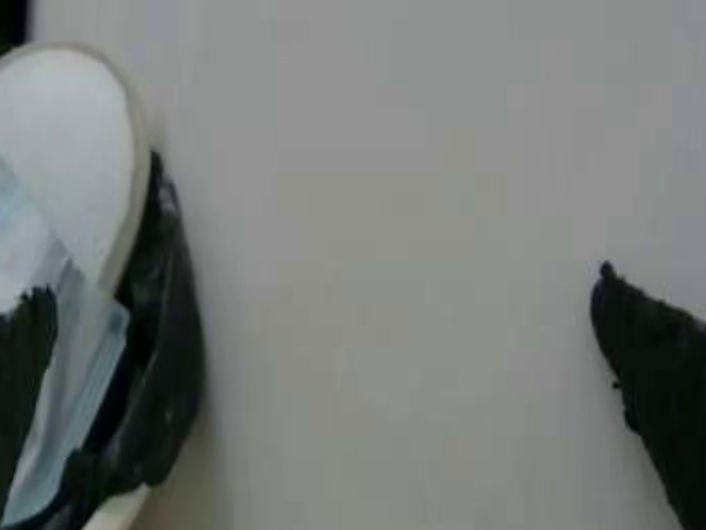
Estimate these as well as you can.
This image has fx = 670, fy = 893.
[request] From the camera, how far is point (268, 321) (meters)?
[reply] That's 0.202 m.
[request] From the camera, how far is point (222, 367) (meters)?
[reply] That's 0.230 m.
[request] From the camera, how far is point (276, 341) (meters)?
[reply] That's 0.198 m.
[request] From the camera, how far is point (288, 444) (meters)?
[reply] That's 0.193 m.
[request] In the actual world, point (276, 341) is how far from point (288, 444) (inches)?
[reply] Just about 0.9 in.
